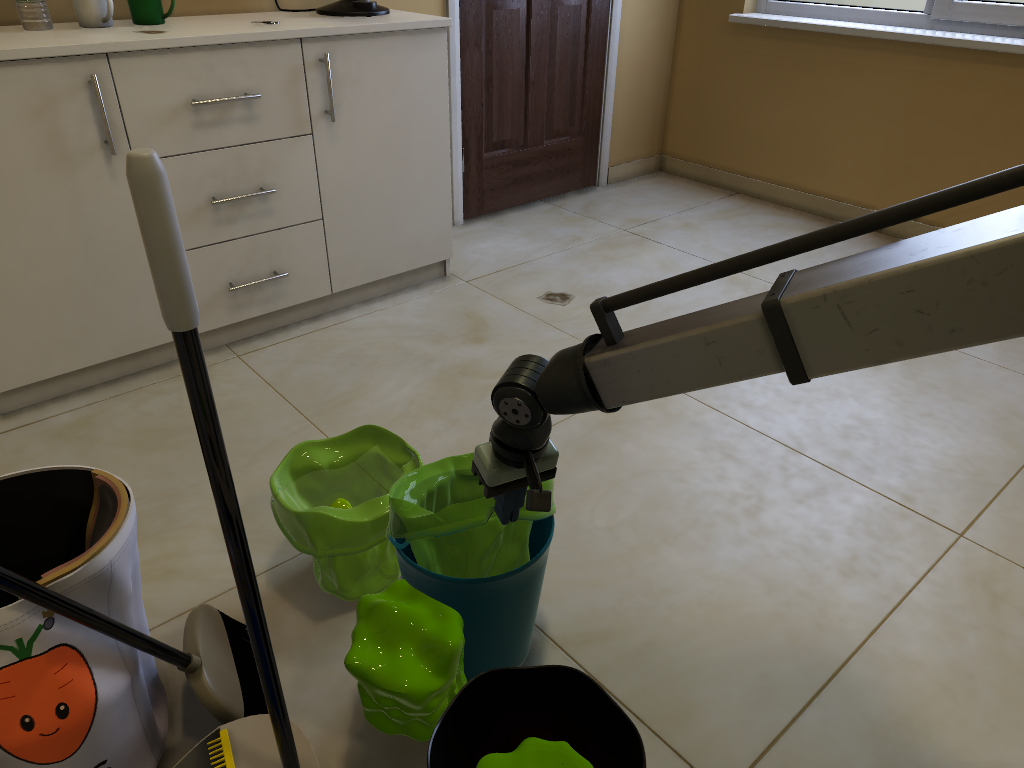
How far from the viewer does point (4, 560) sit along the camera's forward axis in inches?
40.66

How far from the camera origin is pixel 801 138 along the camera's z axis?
3.095 meters

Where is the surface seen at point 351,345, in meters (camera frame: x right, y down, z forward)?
(-0.459, -0.110, 2.107)

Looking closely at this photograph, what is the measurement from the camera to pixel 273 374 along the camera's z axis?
196.5 cm

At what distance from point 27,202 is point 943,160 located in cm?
290.3

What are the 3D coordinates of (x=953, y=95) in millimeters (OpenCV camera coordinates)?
(1571, -1027, 2623)

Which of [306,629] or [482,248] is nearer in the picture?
[306,629]

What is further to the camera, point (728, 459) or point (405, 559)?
point (728, 459)

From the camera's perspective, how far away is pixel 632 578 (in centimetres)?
136.5

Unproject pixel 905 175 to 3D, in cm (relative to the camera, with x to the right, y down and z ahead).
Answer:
(151.3, -80.2, 283.4)

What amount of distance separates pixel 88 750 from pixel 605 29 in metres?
3.059

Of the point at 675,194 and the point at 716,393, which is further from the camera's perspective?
the point at 675,194

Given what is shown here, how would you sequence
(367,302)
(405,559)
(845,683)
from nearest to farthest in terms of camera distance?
(405,559), (845,683), (367,302)

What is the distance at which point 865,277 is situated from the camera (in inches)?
22.17

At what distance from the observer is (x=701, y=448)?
1.711 meters

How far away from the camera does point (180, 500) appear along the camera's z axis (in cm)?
152.9

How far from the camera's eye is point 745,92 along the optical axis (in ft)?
10.546

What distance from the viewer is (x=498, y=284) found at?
8.153 ft

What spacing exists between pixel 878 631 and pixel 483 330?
4.297 ft

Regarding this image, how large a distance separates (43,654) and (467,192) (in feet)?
7.921

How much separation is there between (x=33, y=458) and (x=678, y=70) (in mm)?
3036

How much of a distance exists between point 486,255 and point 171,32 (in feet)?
4.109

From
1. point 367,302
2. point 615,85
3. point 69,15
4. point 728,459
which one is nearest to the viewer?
point 728,459
